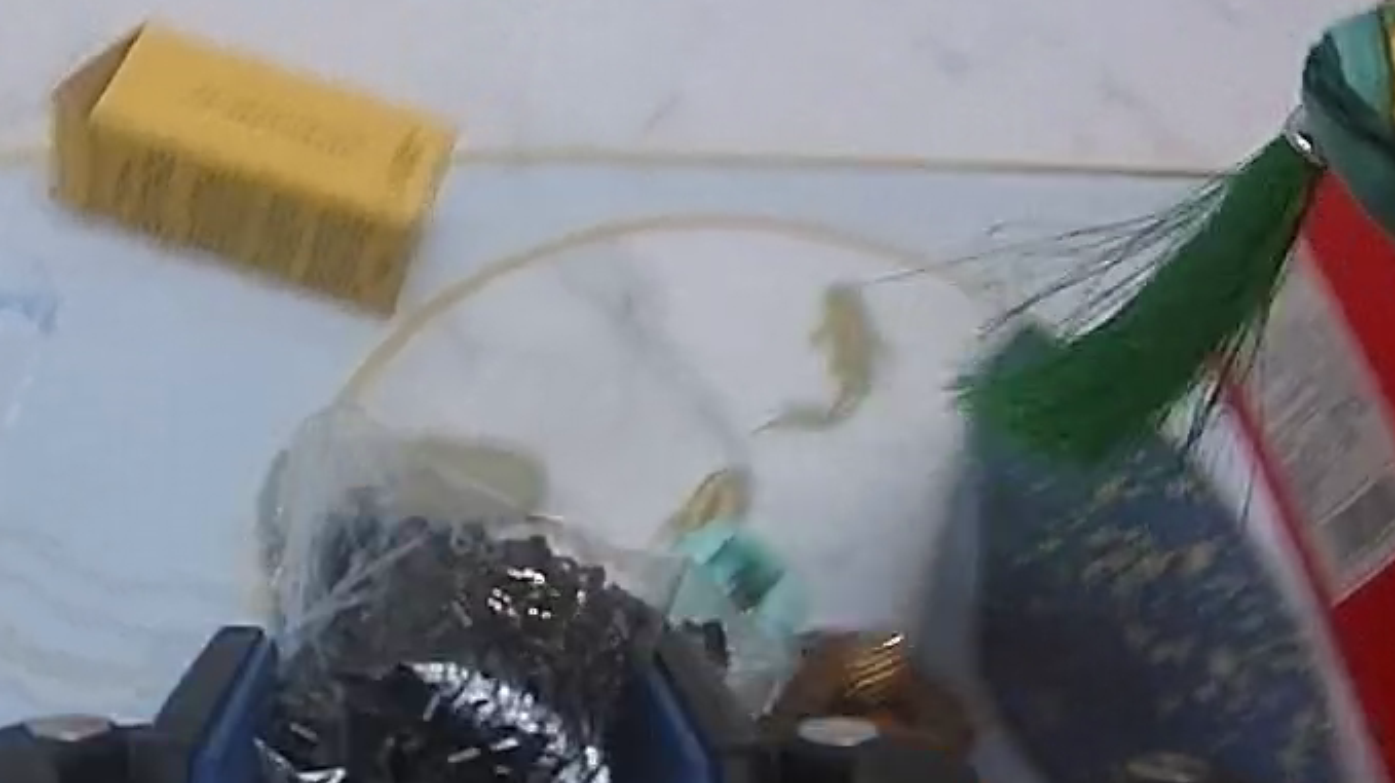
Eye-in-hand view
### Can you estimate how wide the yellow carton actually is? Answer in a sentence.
To grasp the yellow carton, the gripper must open about 40 millimetres.

